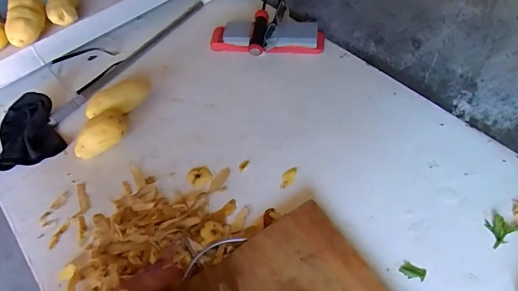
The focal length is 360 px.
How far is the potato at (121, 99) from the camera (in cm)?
70.1
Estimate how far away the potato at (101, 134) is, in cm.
64.8
